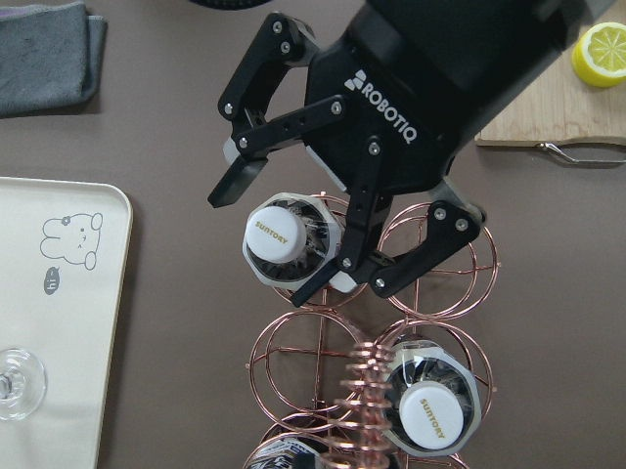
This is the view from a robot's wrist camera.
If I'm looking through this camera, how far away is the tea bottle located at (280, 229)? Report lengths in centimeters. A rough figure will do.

roughly 25 cm

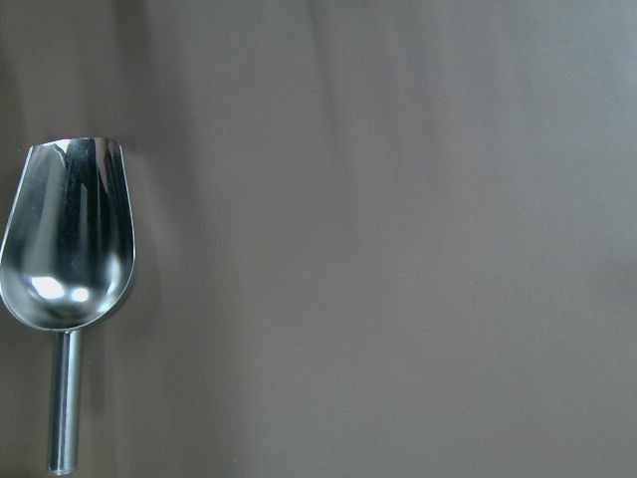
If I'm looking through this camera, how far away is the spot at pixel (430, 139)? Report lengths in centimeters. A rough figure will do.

roughly 36 cm

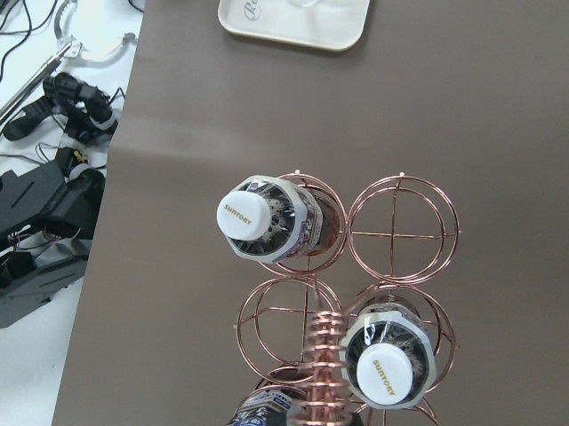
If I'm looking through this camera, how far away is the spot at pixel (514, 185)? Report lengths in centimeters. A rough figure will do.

roughly 54 cm

